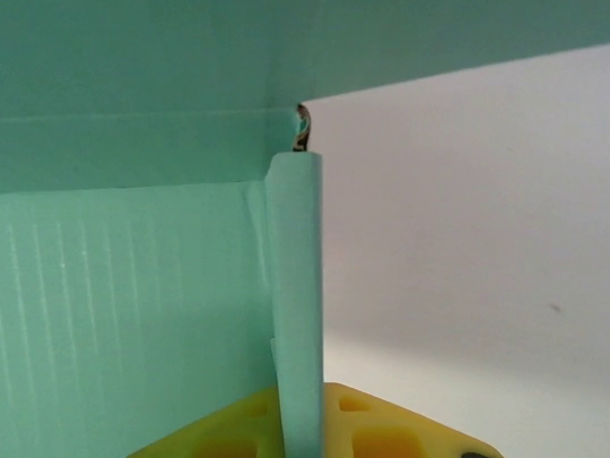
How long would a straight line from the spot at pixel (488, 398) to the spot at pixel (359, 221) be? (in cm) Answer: around 12 cm
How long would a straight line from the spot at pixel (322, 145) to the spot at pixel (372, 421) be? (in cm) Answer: around 25 cm
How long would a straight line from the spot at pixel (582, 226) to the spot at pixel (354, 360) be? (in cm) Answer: around 14 cm
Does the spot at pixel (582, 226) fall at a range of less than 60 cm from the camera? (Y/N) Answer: Y
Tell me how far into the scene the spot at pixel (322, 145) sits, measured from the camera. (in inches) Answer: around 12 in
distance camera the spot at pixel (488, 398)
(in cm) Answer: around 21 cm
